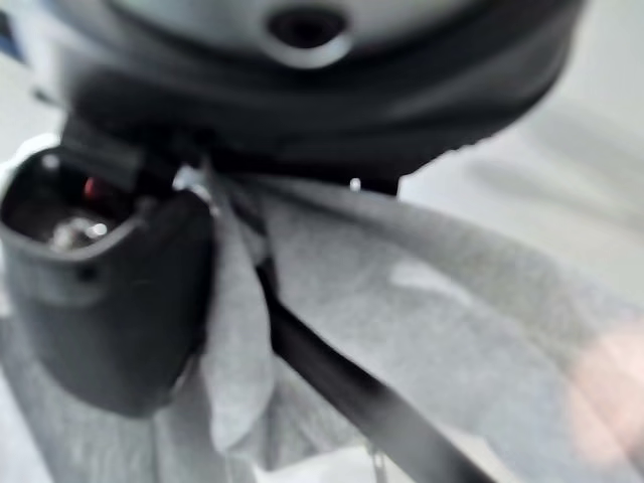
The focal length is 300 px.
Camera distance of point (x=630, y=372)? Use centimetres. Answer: The camera is 7.9 cm from point (x=630, y=372).
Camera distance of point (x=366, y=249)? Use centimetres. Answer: The camera is 7.9 cm from point (x=366, y=249).
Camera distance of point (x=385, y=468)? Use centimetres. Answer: The camera is 10.1 cm from point (x=385, y=468).
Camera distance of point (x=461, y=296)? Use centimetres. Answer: The camera is 8.3 cm from point (x=461, y=296).
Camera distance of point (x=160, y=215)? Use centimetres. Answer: The camera is 5.0 cm from point (x=160, y=215).
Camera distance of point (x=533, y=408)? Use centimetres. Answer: The camera is 7.6 cm from point (x=533, y=408).
